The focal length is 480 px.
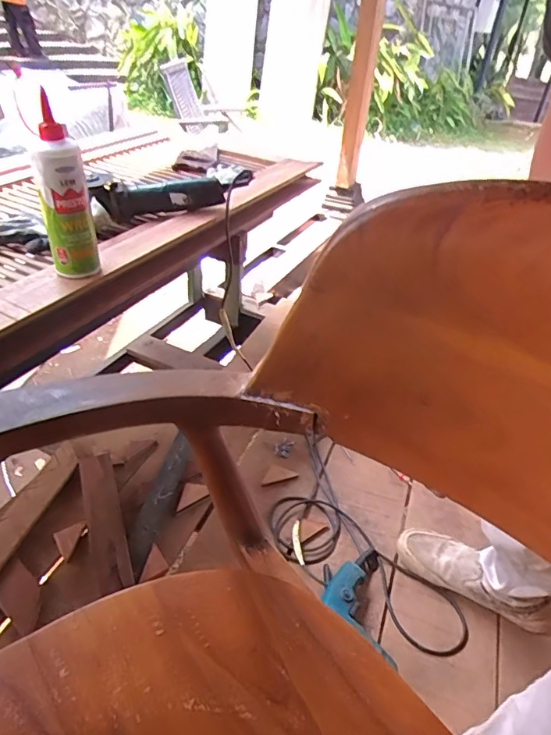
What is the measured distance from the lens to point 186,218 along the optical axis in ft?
3.14

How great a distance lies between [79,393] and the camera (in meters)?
0.32

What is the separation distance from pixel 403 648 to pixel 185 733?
0.59m

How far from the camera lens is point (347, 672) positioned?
1.288 ft

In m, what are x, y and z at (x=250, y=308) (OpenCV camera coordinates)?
(-0.088, -0.212, 1.750)

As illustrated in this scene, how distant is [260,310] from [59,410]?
1.47 meters

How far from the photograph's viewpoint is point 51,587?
2.825 ft

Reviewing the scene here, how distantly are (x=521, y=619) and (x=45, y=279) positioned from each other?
97.6 cm

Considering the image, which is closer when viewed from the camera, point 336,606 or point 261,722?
point 261,722

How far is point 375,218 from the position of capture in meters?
0.27

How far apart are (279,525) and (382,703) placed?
24.95 inches

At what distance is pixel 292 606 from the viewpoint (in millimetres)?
432

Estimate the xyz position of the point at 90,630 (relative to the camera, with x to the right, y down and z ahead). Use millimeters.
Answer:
(-149, 212, 387)

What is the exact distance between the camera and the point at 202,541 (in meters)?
0.99

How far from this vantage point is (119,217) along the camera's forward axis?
0.94 meters

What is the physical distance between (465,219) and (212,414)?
20.6 cm

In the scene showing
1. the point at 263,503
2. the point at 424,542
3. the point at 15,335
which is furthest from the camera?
the point at 263,503

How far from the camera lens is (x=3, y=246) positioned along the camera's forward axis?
843 mm

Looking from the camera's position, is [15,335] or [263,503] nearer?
[15,335]

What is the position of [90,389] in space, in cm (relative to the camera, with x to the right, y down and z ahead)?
(-12.5, 1.5, 32.8)

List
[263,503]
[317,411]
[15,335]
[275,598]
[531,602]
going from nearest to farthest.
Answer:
[317,411] → [275,598] → [15,335] → [531,602] → [263,503]

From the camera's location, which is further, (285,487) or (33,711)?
(285,487)

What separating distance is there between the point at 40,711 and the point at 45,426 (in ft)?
0.71
